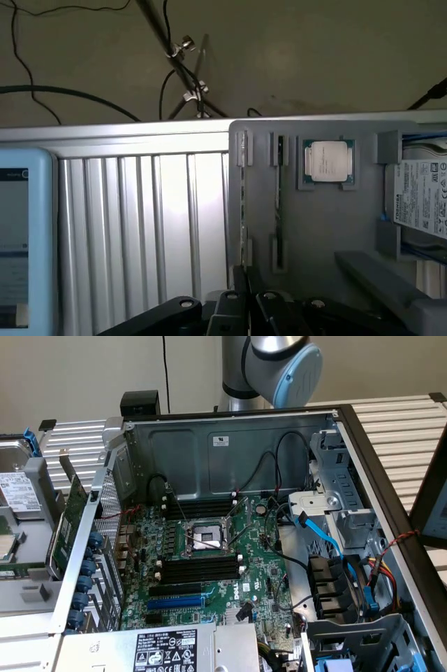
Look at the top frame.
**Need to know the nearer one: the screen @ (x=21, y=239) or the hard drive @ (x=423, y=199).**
The hard drive

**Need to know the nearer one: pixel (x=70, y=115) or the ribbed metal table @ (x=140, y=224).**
The ribbed metal table @ (x=140, y=224)

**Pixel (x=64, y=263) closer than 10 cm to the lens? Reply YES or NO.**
NO

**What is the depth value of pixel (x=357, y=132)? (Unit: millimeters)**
About 296 mm

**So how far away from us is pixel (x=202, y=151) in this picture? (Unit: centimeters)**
About 30.8 cm

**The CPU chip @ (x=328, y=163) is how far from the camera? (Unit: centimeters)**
About 28.4 cm

